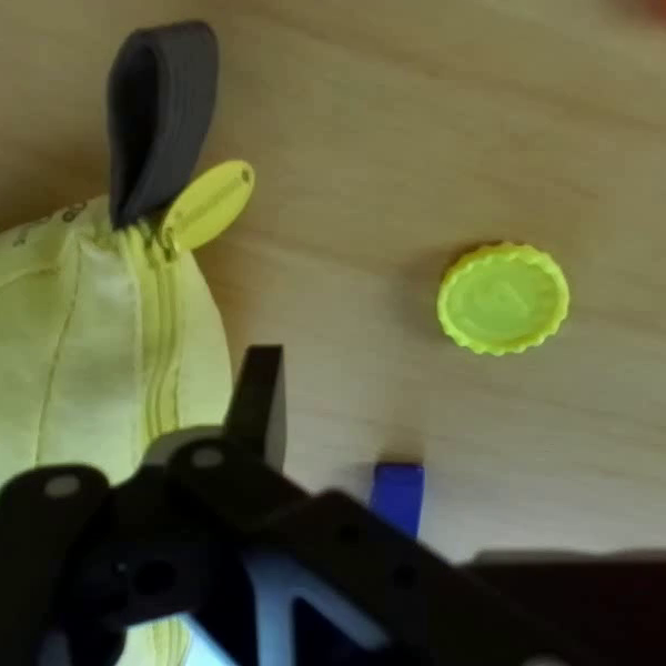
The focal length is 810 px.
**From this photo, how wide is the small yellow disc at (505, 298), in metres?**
I'd put it at 0.032 metres.

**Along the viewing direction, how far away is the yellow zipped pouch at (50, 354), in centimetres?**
The camera is 17.1 centimetres from the yellow zipped pouch at (50, 354).

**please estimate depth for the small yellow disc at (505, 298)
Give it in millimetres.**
Maybe 201 millimetres.

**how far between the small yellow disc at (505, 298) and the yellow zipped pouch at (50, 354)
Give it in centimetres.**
Roughly 10.6 centimetres in a straight line.

